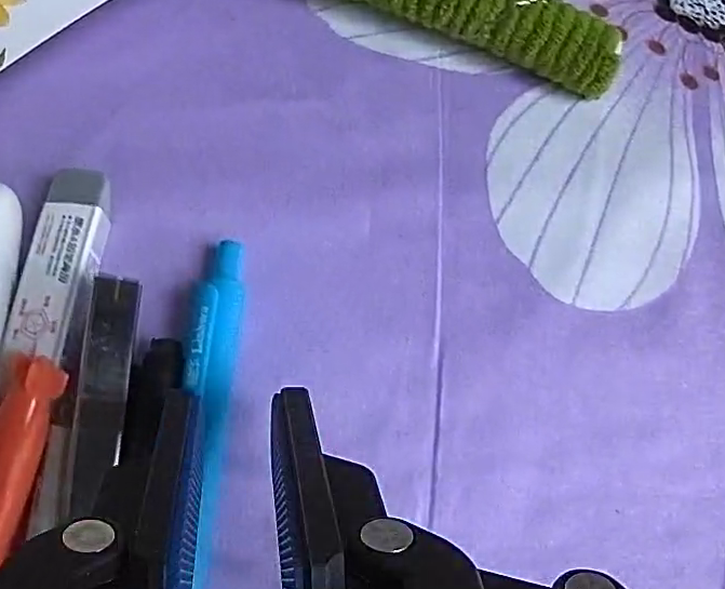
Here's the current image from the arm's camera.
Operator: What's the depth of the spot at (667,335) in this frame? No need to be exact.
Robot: 15 centimeters.
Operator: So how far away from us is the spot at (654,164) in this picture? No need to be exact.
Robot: 17 centimeters.
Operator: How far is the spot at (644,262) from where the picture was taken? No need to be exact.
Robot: 16 centimeters.
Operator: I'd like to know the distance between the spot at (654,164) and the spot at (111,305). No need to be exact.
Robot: 14 centimeters.
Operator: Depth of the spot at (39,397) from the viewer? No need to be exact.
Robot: 13 centimeters.
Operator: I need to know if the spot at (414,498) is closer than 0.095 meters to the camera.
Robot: No.
